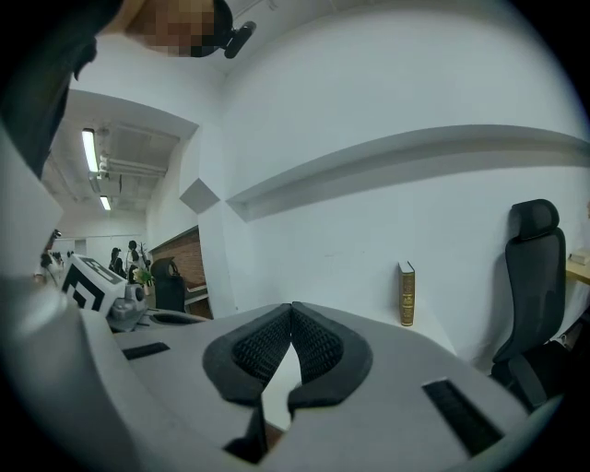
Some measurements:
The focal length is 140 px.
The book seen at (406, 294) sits 39 cm from the camera.
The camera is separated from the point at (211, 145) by 82 cm.
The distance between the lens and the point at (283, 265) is 84 cm.
